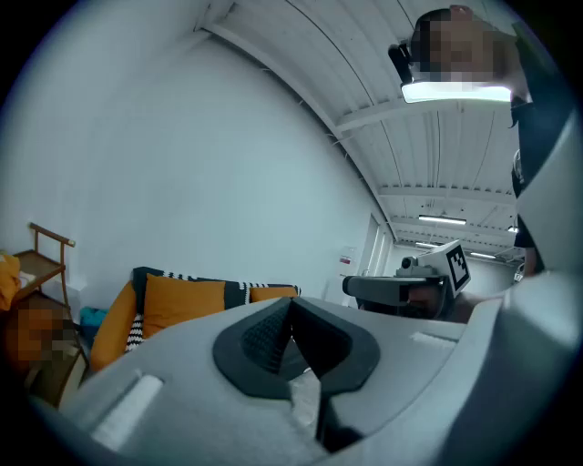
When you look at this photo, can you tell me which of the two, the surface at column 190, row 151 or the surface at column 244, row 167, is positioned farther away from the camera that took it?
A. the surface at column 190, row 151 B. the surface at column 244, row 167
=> B
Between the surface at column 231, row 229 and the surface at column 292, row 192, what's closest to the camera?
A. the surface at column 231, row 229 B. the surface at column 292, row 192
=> A
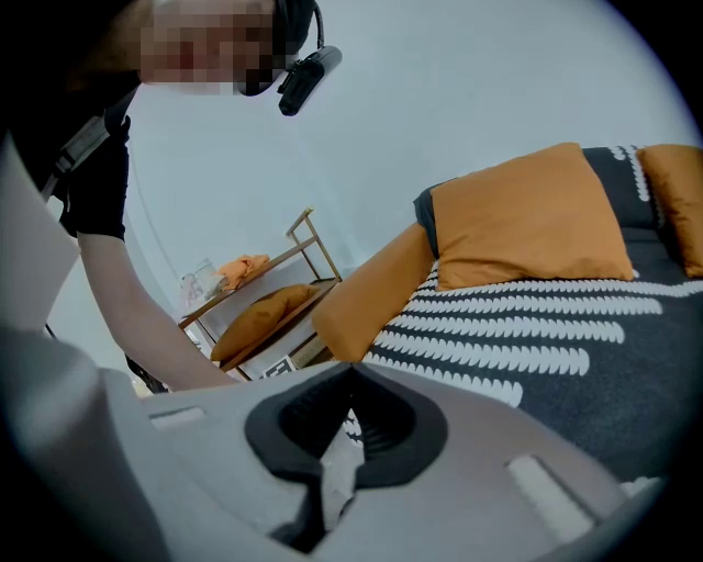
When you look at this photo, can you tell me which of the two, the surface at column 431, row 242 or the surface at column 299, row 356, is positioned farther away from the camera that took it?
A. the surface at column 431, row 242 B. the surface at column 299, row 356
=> B
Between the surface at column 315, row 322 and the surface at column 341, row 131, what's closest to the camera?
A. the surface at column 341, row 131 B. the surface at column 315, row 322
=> B
